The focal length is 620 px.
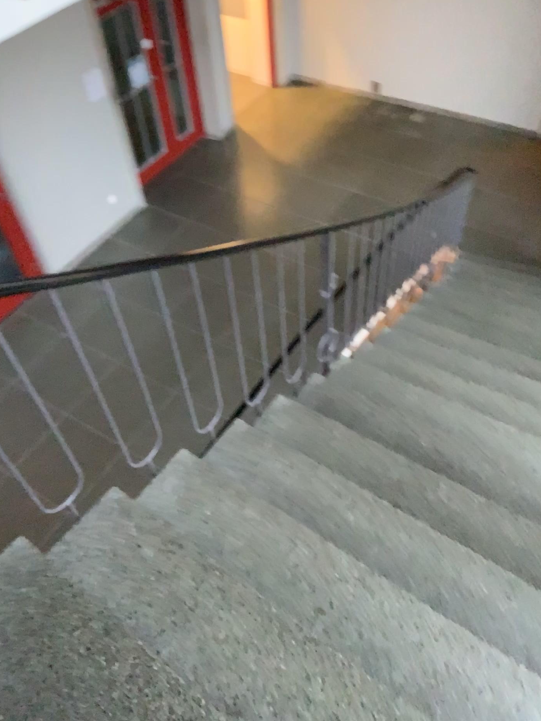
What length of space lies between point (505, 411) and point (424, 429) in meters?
0.60

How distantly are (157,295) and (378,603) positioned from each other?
1102 millimetres

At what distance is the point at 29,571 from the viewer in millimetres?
1648

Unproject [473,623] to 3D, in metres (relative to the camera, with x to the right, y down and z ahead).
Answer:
(0.63, 0.82, 1.95)

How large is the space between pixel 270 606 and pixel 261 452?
2.39 feet

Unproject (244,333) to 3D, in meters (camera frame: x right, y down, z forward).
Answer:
(-0.09, -0.10, 2.23)

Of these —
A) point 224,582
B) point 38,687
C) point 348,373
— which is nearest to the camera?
point 38,687

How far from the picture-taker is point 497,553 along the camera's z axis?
7.26 ft

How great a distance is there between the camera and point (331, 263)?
8.93ft

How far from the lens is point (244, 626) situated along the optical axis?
1.67 m

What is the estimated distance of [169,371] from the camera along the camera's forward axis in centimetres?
194

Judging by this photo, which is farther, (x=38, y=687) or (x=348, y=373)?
(x=348, y=373)

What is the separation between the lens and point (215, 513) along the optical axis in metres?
2.07

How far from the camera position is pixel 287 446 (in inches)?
98.9

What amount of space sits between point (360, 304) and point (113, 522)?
1824 millimetres

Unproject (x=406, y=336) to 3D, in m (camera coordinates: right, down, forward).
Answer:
(0.84, -0.15, 3.84)

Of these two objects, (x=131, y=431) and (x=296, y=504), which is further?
(x=296, y=504)

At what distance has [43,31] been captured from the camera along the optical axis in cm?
188

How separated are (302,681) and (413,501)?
0.97m

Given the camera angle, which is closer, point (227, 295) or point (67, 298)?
point (67, 298)

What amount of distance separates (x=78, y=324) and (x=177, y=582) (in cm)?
77

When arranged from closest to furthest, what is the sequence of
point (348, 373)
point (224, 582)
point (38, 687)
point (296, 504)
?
point (38, 687)
point (224, 582)
point (296, 504)
point (348, 373)

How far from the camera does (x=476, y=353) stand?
3.88 metres
